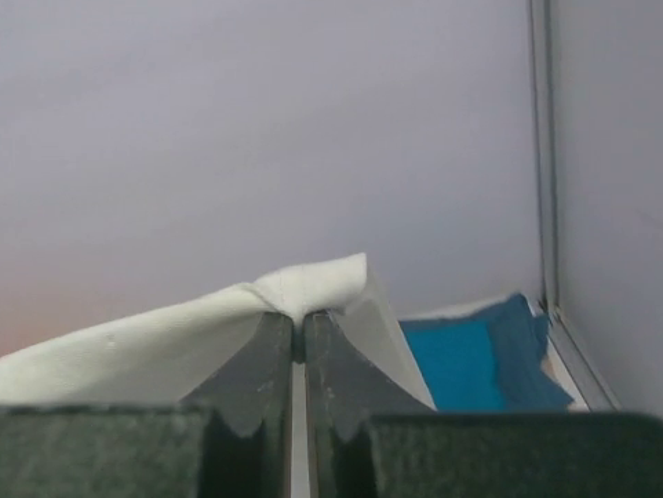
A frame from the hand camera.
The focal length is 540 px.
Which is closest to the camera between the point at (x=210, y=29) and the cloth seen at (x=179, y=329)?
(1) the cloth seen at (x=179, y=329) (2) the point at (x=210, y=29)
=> (1)
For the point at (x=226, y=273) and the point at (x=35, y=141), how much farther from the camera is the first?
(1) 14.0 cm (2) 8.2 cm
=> (1)
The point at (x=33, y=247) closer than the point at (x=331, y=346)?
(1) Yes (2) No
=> (2)
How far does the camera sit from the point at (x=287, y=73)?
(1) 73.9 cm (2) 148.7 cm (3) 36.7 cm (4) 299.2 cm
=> (1)
